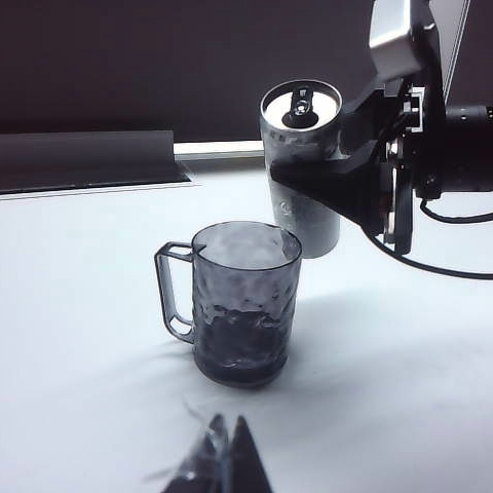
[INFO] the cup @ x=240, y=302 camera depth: 30.0 centimeters.
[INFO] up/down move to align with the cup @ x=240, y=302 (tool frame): 9.7 centimeters down.
